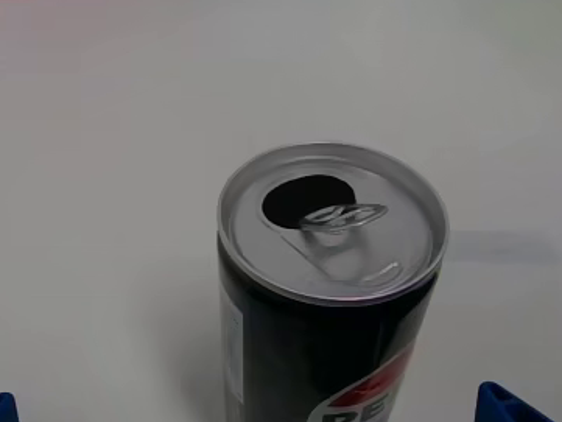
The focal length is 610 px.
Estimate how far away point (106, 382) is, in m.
0.224
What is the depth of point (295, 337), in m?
0.134
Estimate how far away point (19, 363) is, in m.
0.229
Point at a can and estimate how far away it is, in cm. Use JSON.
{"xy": [326, 284], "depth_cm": 12.8}
